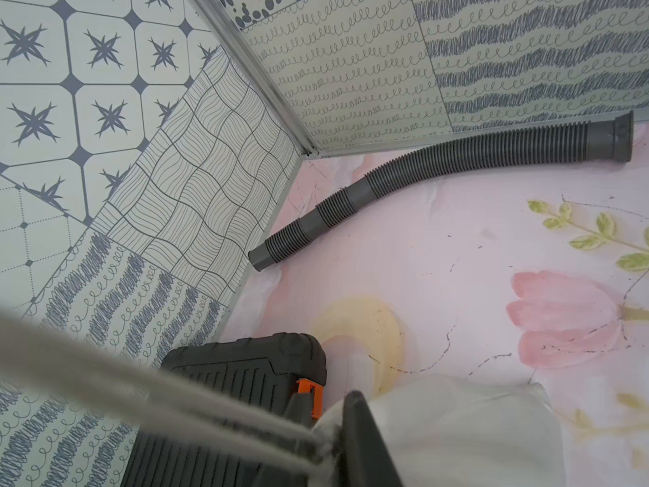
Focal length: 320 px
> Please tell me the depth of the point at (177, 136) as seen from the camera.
538 mm
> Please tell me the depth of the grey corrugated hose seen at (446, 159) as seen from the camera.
479 mm
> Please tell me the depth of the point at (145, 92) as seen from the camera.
492 mm
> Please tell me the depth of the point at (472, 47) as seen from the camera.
458 mm
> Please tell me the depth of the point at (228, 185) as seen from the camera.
623 mm
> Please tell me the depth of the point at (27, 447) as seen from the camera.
420 mm
